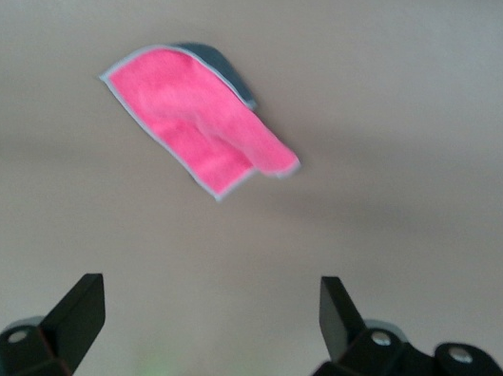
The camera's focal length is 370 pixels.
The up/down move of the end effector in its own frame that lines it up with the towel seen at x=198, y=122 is 5.8 cm up.
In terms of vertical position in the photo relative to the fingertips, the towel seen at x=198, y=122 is further up.
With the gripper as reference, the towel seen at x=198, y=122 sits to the left.
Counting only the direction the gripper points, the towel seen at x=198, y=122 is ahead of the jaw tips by 33.8 cm.
